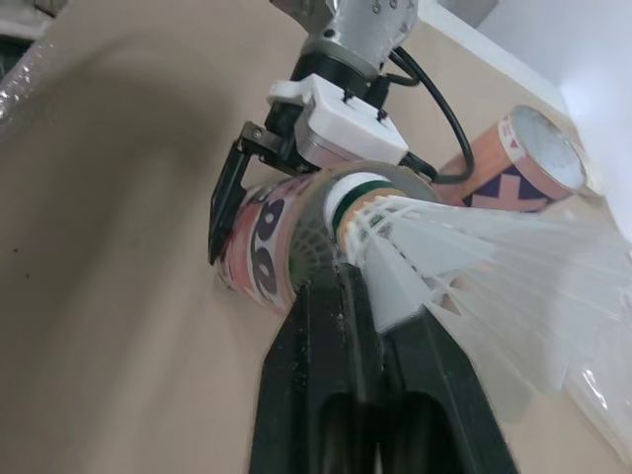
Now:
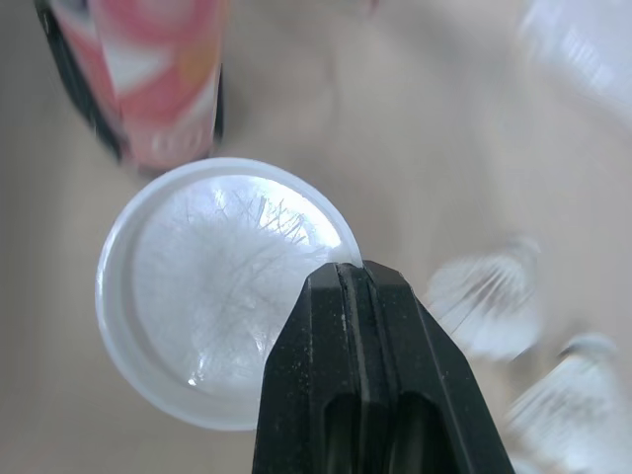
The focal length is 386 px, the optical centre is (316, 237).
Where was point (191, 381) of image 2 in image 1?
out of view
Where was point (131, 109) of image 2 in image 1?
moved
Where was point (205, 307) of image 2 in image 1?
out of view
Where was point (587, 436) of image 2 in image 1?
out of view
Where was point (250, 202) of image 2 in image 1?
out of view
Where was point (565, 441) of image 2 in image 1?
out of view
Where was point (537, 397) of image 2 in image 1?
out of view
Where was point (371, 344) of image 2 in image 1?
on the gripper
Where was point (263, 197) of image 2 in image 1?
out of view
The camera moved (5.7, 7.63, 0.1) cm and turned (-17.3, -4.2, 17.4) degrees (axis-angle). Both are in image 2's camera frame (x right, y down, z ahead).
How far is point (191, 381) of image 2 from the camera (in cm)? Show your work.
Same point in image 1: out of view, so can't triangulate
Depth ≈ 10.0 cm
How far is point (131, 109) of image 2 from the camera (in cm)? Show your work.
Same point in image 1: it moved, so can't triangulate
Depth ≈ 16.0 cm
